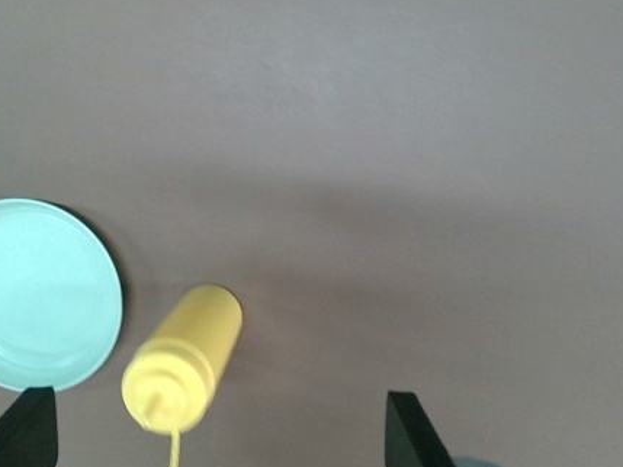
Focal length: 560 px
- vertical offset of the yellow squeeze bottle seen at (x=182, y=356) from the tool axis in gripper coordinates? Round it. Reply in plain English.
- The up/down offset of the yellow squeeze bottle seen at (x=182, y=356) from the tool axis, in the end effector's frame, is 0.08 meters down.
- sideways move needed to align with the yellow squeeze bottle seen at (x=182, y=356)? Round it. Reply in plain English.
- For the yellow squeeze bottle: 0.04 meters to the left.
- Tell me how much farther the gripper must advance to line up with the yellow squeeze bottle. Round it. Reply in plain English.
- Close to 0.22 meters.
